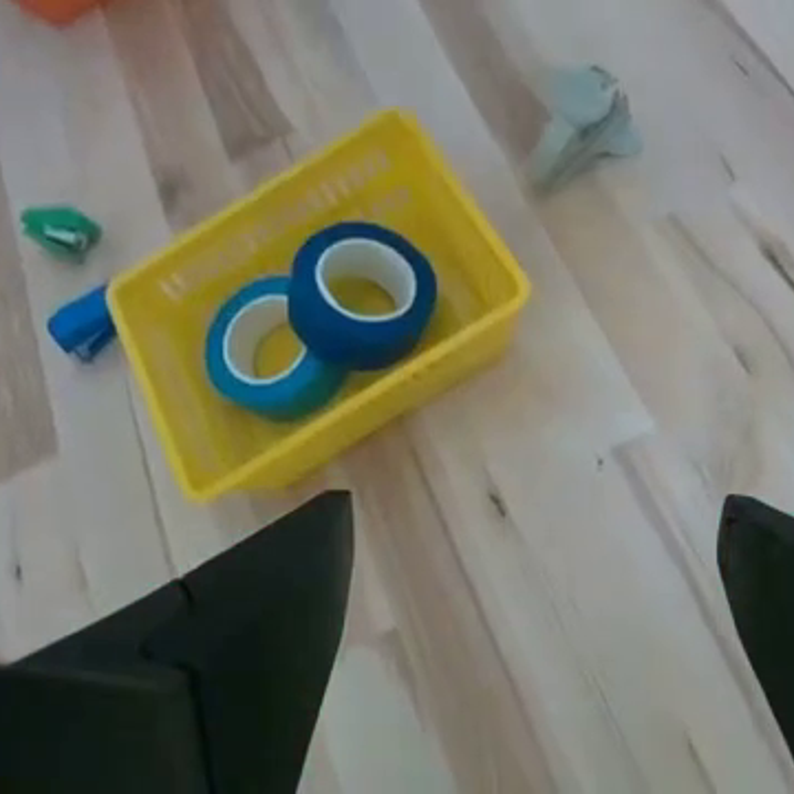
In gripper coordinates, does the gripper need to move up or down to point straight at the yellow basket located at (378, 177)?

up

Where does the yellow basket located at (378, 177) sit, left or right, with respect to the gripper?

left

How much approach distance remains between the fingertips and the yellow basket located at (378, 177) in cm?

24.2

